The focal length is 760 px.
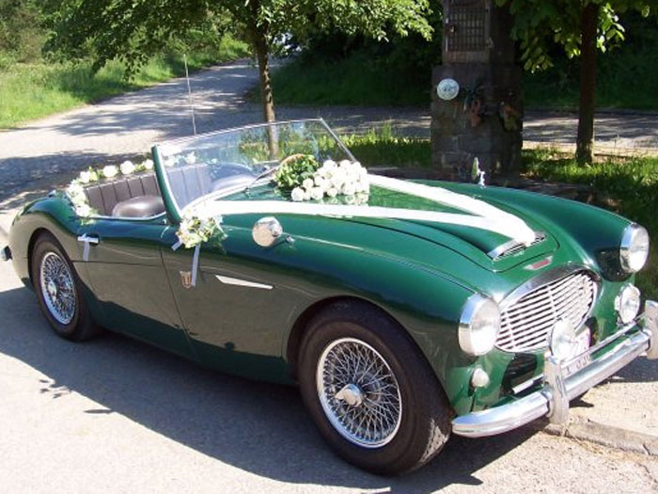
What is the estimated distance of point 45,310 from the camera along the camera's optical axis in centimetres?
537

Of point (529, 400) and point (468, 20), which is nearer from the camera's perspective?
point (529, 400)

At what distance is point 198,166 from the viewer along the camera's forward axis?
171 inches

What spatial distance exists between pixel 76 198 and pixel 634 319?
137 inches

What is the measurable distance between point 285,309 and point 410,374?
2.39 ft

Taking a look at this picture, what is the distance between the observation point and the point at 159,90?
1024 inches

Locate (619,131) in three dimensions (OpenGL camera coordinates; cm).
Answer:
(496, 197, -1288)

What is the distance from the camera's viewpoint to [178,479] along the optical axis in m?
3.47

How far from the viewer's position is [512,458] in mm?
3488

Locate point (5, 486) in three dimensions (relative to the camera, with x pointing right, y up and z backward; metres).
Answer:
(-1.50, -1.11, -3.51)

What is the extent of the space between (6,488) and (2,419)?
78 centimetres

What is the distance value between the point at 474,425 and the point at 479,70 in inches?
231

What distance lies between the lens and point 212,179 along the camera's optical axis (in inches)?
171

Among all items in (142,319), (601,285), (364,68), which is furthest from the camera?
(364,68)

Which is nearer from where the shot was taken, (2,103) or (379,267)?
(379,267)

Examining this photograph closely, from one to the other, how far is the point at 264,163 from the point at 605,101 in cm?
1334

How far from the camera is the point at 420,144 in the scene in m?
10.8

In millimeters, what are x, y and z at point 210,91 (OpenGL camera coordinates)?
(-3898, 5084, -24750)

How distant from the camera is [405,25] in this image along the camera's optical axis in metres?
10.2

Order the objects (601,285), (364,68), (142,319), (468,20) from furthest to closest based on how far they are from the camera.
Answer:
(364,68) > (468,20) > (142,319) > (601,285)

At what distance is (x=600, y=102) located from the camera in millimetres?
16109

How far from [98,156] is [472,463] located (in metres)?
11.5

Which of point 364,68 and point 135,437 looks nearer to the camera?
point 135,437
